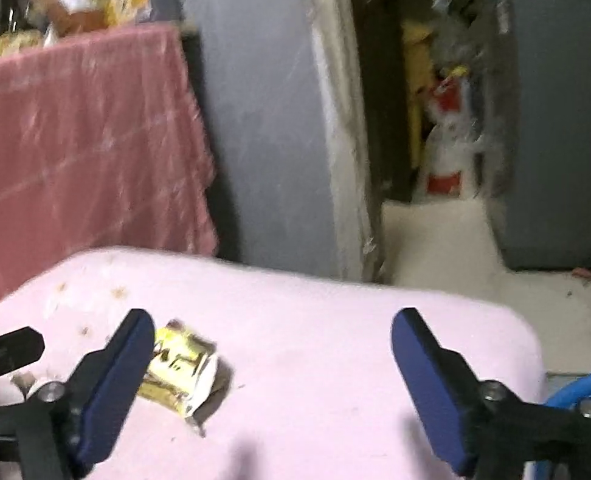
<question>If I'm looking through this camera, how far away is the wrapper seen at <181, 370> (centimeters)?</question>
<answer>20.4cm</answer>
<question>Is the spot at pixel <335, 276> set back farther from the camera than the spot at pixel <135, 355>?</question>
<answer>yes</answer>
<question>is the spot at pixel <179, 452> nearer to camera compared to the spot at pixel <168, 123></question>
<answer>yes</answer>
<question>Between the spot at pixel <213, 327> and the spot at pixel <197, 45>, which is further from where the shot was taken?</question>
<answer>the spot at pixel <197, 45></answer>
